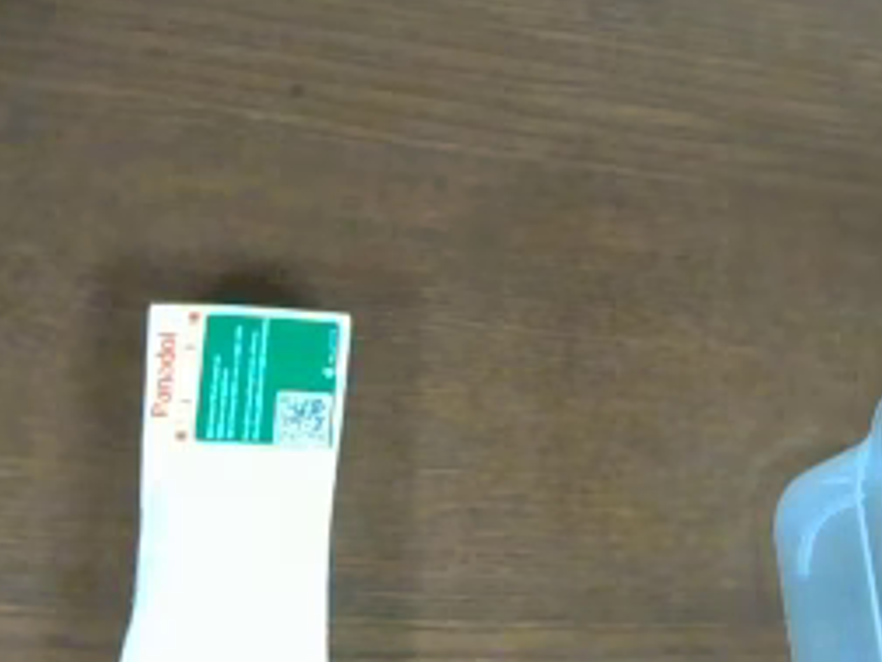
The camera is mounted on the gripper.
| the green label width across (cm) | 3.3 |
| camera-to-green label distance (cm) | 28.7 |
